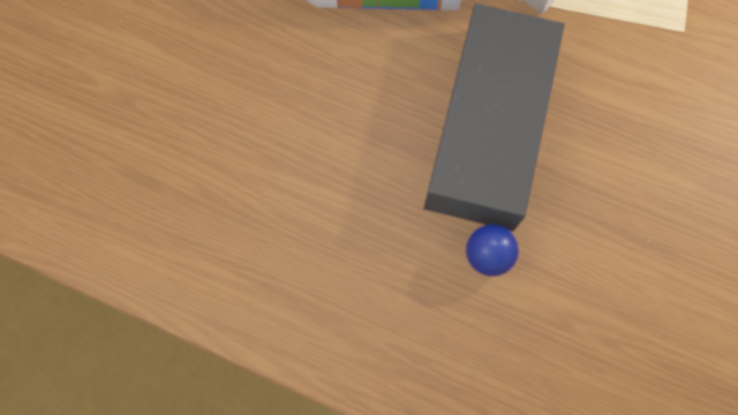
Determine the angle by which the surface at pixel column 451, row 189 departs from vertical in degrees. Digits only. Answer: 90
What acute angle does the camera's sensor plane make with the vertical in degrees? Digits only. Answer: 74
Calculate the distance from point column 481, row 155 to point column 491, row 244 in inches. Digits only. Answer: 3
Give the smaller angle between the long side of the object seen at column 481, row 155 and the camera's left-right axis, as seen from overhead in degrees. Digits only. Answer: 75
